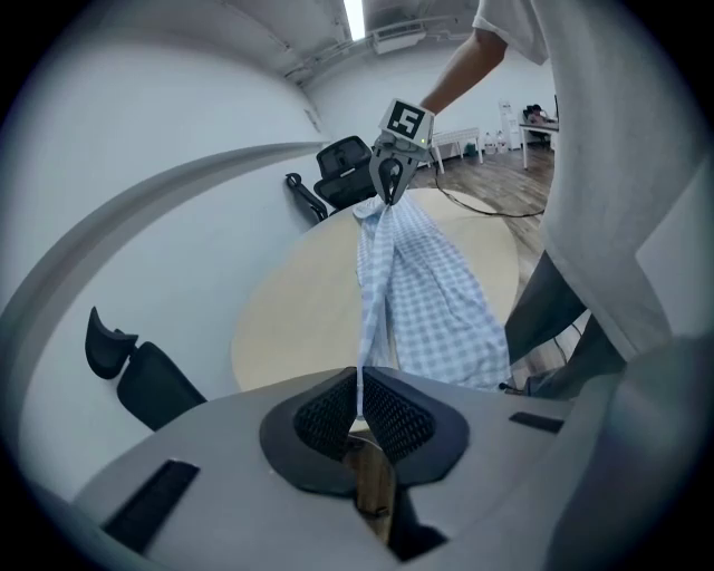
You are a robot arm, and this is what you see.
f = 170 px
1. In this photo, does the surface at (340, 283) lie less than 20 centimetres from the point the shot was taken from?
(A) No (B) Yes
A
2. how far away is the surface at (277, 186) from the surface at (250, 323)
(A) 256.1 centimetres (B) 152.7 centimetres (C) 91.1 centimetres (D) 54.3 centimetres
B
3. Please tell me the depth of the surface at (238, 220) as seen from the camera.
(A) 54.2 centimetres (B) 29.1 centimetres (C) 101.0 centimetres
C
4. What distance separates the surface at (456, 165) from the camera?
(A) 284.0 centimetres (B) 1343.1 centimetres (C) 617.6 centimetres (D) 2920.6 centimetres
A
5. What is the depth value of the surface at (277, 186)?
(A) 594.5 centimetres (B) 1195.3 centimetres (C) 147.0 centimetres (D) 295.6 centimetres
C
